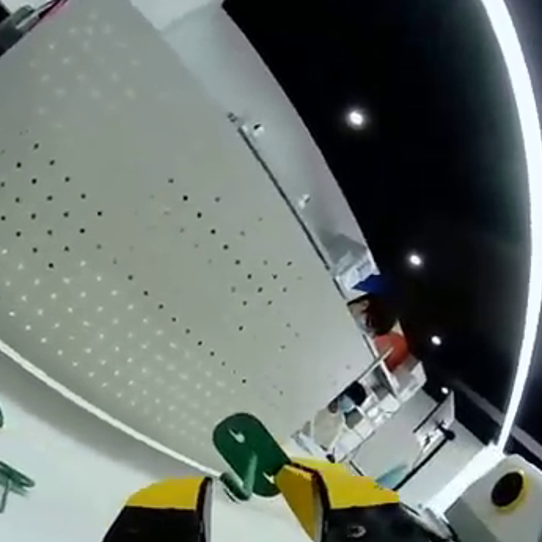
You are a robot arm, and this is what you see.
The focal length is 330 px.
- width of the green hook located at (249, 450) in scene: 0.027 metres
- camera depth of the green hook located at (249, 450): 0.140 metres
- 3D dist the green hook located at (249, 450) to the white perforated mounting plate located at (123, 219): 0.278 metres
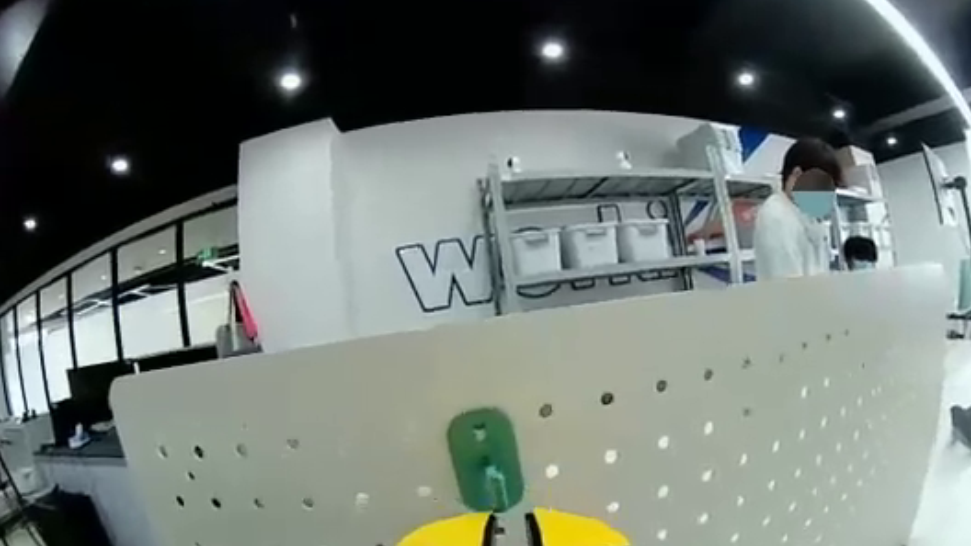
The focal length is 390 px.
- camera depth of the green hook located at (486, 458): 0.146 metres
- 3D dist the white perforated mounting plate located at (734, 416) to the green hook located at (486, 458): 0.121 metres
